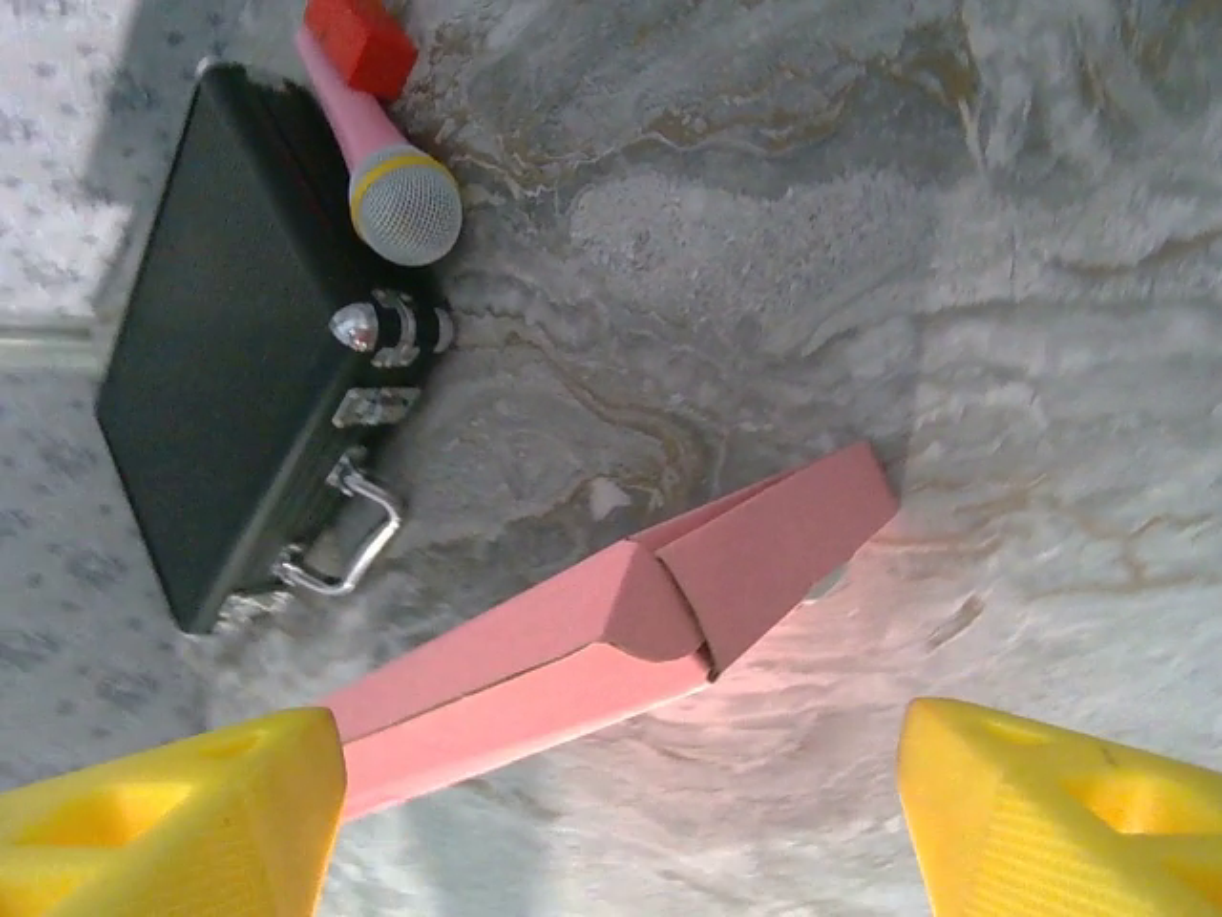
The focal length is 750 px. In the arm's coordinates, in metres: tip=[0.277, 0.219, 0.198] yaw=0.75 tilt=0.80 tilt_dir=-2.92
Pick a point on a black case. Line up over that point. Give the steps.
Black case: at (230, 383)
Where the gripper would land: (1006, 538)
Error right in the picture ≈ -0.364 m
Error up in the picture ≈ 0.059 m
Picture right, in the arm's axes = (cos(yaw), sin(yaw)) = (cos(0.75), sin(0.75)) = (0.732, 0.682)
Picture up, in the arm's axes = (-sin(yaw), cos(yaw)) = (-0.682, 0.732)
Move = error right × picture right + error up × picture up = -0.364 × (0.732, 0.682) + 0.059 × (-0.682, 0.732) = (-0.307, -0.205) m
Goal = tip + move = (0.277, 0.219) + (-0.307, -0.205) = (-0.030, 0.014) m
Length of the move = √((-0.307)² + (-0.205)²) = 0.369 m
Lined up before moving (within 0.02 m)? 0.369 ≥ 0.02, so no
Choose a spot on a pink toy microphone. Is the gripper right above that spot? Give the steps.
Pink toy microphone: at (392, 182)
Where the gripper would land: (1006, 538)
Error right in the picture ≈ -0.237 m
Error up in the picture ≈ 0.144 m
Picture right, in the arm's axes = (cos(yaw), sin(yaw)) = (cos(0.75), sin(0.75)) = (0.732, 0.682)
Picture up, in the arm's axes = (-sin(yaw), cos(yaw)) = (-0.682, 0.732)
Move = error right × picture right + error up × picture up = -0.237 × (0.732, 0.682) + 0.144 × (-0.682, 0.732) = (-0.272, -0.056) m
Goal = tip + move = (0.277, 0.219) + (-0.272, -0.056) = (0.005, 0.163) m
Length of the move = √((-0.272)² + (-0.056)²) = 0.278 m
Lined up (within 0.02 m)? 0.278 ≥ 0.02, so no
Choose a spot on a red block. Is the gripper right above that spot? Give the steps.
Red block: at (358, 39)
Where the gripper would land: (1006, 538)
Error right in the picture ≈ -0.281 m
Error up in the picture ≈ 0.225 m
Picture right, in the arm's axes = (cos(yaw), sin(yaw)) = (cos(0.75), sin(0.75)) = (0.732, 0.682)
Picture up, in the arm's axes = (-sin(yaw), cos(yaw)) = (-0.682, 0.732)
Move = error right × picture right + error up × picture up = -0.281 × (0.732, 0.682) + 0.225 × (-0.682, 0.732) = (-0.359, -0.027) m
Goal = tip + move = (0.277, 0.219) + (-0.359, -0.027) = (-0.082, 0.192) m
Length of the move = √((-0.359)² + (-0.027)²) = 0.360 m
Lined up (within 0.02 m)? 0.360 ≥ 0.02, so no
